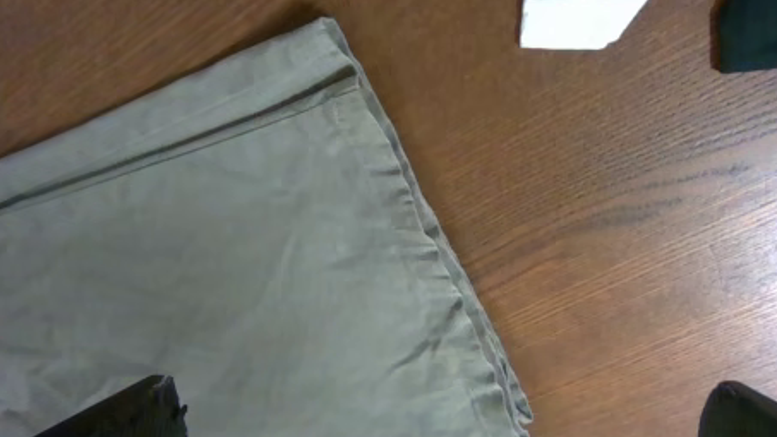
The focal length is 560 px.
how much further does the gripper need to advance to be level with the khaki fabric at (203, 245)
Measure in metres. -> 0.205 m.
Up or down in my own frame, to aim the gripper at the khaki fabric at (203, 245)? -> Down.
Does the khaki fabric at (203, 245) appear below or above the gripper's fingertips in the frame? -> Above.
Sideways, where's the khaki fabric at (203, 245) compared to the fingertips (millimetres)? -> Left 137 mm.
